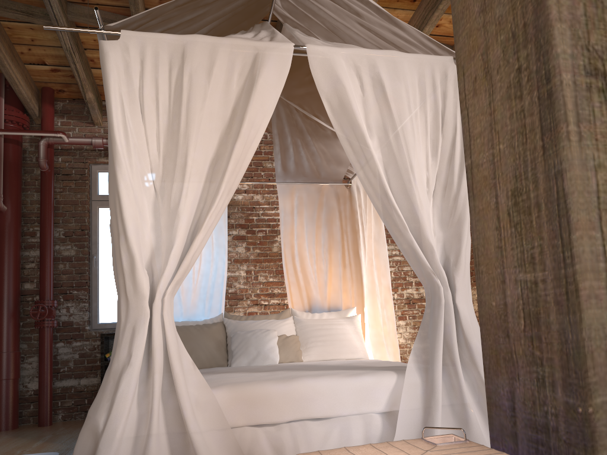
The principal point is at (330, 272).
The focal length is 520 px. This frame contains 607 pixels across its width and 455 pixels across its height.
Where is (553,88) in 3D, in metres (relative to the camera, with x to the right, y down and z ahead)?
(0.33, -0.27, 0.78)

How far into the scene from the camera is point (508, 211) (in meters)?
0.90

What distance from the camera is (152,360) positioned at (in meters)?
2.17

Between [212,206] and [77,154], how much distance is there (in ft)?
13.2

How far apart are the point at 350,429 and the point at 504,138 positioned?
71.7 inches

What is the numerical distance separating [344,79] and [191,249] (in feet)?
3.59

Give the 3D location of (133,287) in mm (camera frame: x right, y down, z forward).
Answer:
(-822, 60, 2188)

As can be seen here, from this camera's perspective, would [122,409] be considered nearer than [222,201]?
Yes

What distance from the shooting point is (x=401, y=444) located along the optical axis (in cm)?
94

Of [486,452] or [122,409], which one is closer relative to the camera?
[486,452]

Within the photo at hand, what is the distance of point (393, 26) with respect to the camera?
2759mm

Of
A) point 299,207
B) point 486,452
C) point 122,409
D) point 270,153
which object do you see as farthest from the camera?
point 270,153

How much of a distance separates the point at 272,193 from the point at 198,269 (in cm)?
187

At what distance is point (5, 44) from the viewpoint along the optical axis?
445 centimetres

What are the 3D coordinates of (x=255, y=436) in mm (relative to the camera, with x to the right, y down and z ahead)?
(-327, 735, 2339)

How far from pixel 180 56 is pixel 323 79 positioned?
0.67 meters

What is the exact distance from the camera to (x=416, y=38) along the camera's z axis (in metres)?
2.78

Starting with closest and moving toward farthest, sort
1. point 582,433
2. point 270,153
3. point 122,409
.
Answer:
point 582,433
point 122,409
point 270,153

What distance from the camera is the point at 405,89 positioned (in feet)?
8.56

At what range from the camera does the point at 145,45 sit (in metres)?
2.33

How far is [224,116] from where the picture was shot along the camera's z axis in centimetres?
242

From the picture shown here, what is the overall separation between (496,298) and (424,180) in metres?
1.80

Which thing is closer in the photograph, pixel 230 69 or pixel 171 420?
pixel 171 420
